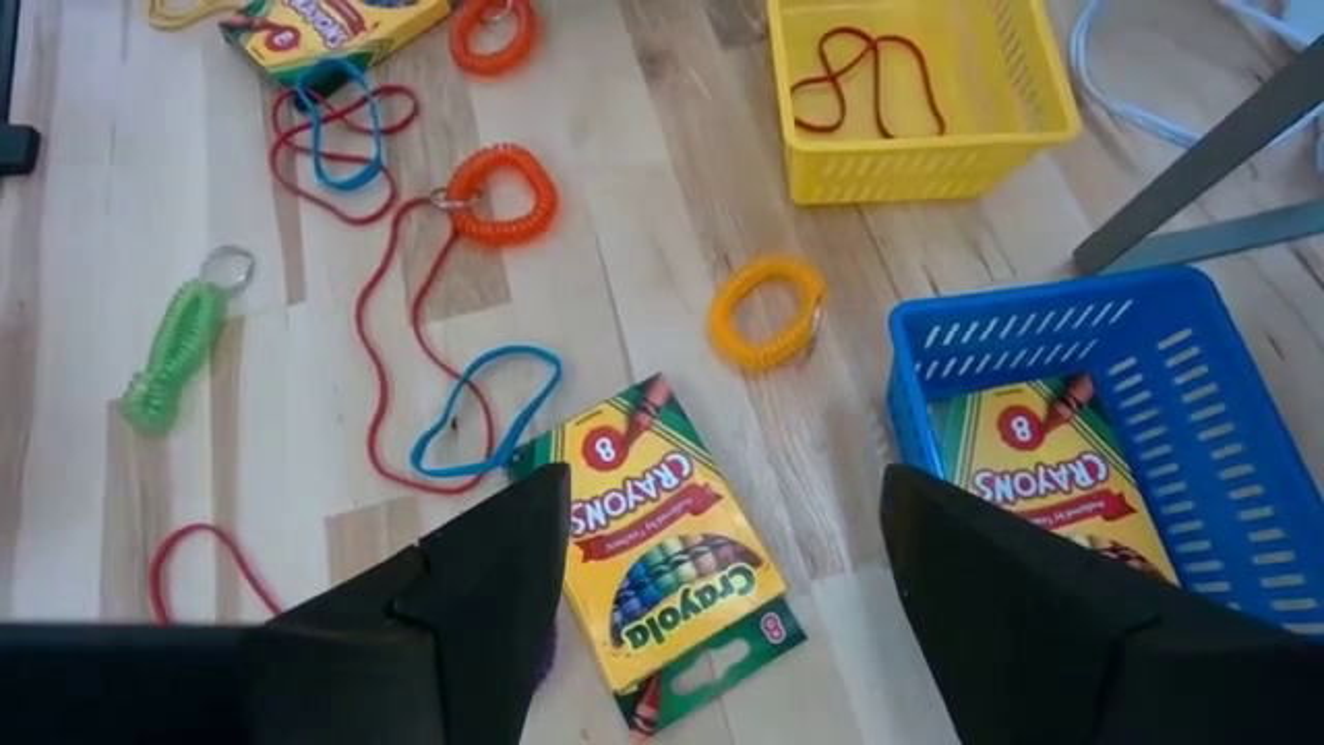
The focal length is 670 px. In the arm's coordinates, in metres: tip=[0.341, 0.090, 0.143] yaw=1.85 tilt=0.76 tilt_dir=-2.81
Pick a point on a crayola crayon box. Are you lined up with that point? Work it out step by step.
Crayola crayon box: at (673, 578)
Spot straight below the gripper: (706, 583)
Offset right in the image ~ -0.012 m
Offset up in the image ~ 0.002 m
Image right, in the arm's axes = (cos(yaw), sin(yaw)) = (cos(1.85), sin(1.85)) = (-0.276, 0.961)
Image up, in the arm's axes = (-sin(yaw), cos(yaw)) = (-0.961, -0.276)
Move = offset right * image right + offset up * image up = -0.012 * (-0.276, 0.961) + 0.002 * (-0.961, -0.276) = (0.001, -0.012) m
Target = tip + move = (0.341, 0.090) + (0.001, -0.012) = (0.342, 0.078) m
Length of the move = sqrt(0.001**2 + (-0.012)**2) = 0.012 m
Lined up (within 0.02 m)? 0.012 < 0.02, so yes
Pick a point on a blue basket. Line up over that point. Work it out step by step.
Blue basket: at (1138, 330)
Spot straight below the gripper: (706, 583)
Offset right in the image ~ 0.160 m
Offset up in the image ~ 0.087 m
Image right, in the arm's axes = (cos(yaw), sin(yaw)) = (cos(1.85), sin(1.85)) = (-0.276, 0.961)
Image up, in the arm's axes = (-sin(yaw), cos(yaw)) = (-0.961, -0.276)
Move = offset right * image right + offset up * image up = 0.160 * (-0.276, 0.961) + 0.087 * (-0.961, -0.276) = (-0.128, 0.130) m
Target = tip + move = (0.341, 0.090) + (-0.128, 0.130) = (0.213, 0.220) m
Length of the move = sqrt((-0.128)**2 + 0.130**2) = 0.182 m
Lined up before moving (within 0.02 m)? 0.182 >= 0.02, so no
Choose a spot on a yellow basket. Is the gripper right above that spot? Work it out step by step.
Yellow basket: at (985, 40)
Spot straight below the gripper: (706, 583)
Offset right in the image ~ 0.136 m
Offset up in the image ~ 0.246 m
Image right, in the arm's axes = (cos(yaw), sin(yaw)) = (cos(1.85), sin(1.85)) = (-0.276, 0.961)
Image up, in the arm's axes = (-sin(yaw), cos(yaw)) = (-0.961, -0.276)
Move = offset right * image right + offset up * image up = 0.136 * (-0.276, 0.961) + 0.246 * (-0.961, -0.276) = (-0.274, 0.063) m
Target = tip + move = (0.341, 0.090) + (-0.274, 0.063) = (0.067, 0.153) m
Length of the move = sqrt((-0.274)**2 + 0.063**2) = 0.281 m
Lined up (within 0.02 m)? 0.281 >= 0.02, so no
